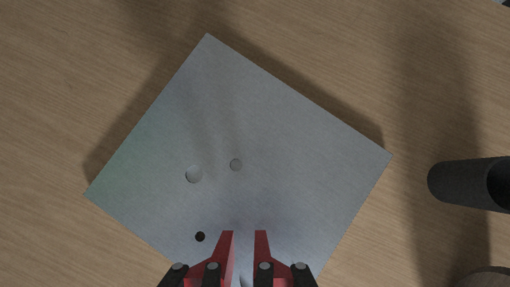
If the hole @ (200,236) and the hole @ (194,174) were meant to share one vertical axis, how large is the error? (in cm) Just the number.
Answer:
4
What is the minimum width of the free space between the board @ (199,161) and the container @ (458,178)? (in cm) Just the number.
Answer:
3
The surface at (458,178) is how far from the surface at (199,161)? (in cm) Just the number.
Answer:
16
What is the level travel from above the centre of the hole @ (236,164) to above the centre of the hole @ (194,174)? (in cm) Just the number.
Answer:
3
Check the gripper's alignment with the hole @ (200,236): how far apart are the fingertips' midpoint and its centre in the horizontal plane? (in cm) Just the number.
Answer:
3
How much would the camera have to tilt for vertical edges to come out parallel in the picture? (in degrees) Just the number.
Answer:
83
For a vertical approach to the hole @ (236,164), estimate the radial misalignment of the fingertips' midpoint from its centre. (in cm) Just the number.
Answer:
5
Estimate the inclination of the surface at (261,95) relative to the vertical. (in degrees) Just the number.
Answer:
90
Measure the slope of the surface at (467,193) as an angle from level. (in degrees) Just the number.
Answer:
89
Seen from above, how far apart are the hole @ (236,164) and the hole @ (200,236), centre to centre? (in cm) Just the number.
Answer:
5
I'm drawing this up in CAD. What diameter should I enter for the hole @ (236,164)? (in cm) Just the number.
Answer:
1
